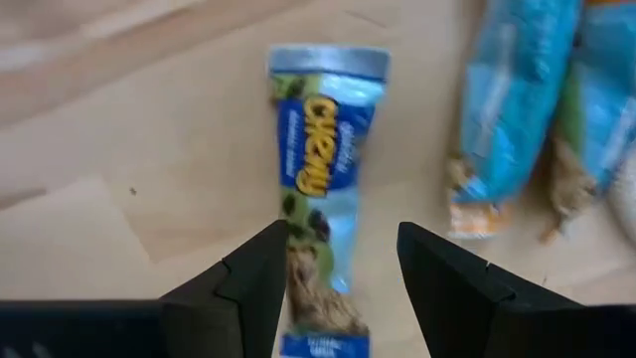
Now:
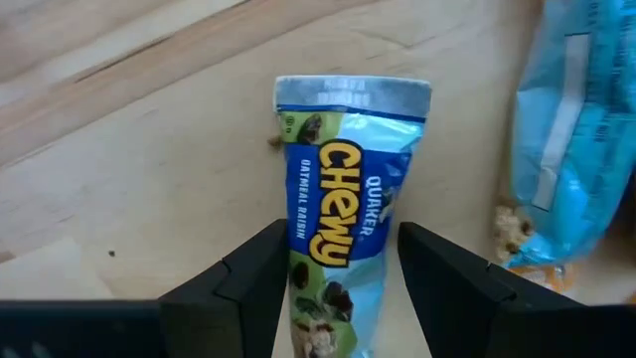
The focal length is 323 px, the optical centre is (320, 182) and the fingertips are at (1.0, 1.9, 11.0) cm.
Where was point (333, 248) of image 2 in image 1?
[315, 181]
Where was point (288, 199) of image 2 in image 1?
[279, 143]
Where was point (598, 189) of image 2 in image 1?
[522, 142]
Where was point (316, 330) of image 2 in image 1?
[301, 251]
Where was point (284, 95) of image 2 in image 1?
[276, 61]
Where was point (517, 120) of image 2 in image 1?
[465, 89]
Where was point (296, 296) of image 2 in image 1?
[286, 222]
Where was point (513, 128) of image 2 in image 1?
[462, 95]
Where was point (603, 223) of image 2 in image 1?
[525, 169]
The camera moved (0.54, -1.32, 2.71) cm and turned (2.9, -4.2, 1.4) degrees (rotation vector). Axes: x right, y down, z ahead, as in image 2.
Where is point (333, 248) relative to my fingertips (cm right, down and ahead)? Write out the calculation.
In image 1: (315, 181)
Lens distortion: small
Corrected for the turn = (315, 181) rotated by (-2.9, 4.2, -1.4) degrees = (339, 197)
Shift in y = 197 − 248 = -51 px
Pixels from centre = 197 − 182 = 15 px
Depth = (focal length × move down − pixels from centre × move ahead) / shift = (323 × (-1.32) − 15 × 2.71) / (-51) = (-426.36 − 40.65) / (-51) = -467.01 / (-51) = 9.2 cm
Right of the camera = (x − centre x) × depth / focal length = (333 − 320) × 9.2 / 323 = 0.4 cm
Down from the camera = (y − centre y) × depth / focal length = (248 − 182) × 9.2 / 323 = 1.9 cm
From the fingertips = (right, down, depth) − fingertips = (0.4, 1.9, 9.2) − (1.0, 1.9, 11.0) = (-0.6, 0.0, -1.8) cm
Between the fingers? yes
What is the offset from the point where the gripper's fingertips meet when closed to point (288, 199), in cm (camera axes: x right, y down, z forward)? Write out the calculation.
In image 1: (279, 143)
Lens distortion: small
Corrected for the turn = (279, 143) rotated by (-2.9, 4.2, -1.4) degrees = (302, 160)
Shift in y = 160 − 199 = -39 px
Pixels from centre = 160 − 182 = -22 px
Depth = (focal length × move down − pixels from centre × move ahead) / shift = (323 × (-1.32) − (-22) × 2.71) / (-39) = (-426.36 − (-59.62)) / (-39) = -366.74 / (-39) = 9.4 cm
Right of the camera = (x − centre x) × depth / focal length = (288 − 320) × 9.4 / 323 = -0.9 cm
Down from the camera = (y − centre y) × depth / focal length = (199 − 182) × 9.4 / 323 = 0.5 cm
From the fingertips = (right, down, depth) − fingertips = (-0.9, 0.5, 9.4) − (1.0, 1.9, 11.0) = (-1.9, -1.4, -1.6) cm
Between the fingers? no
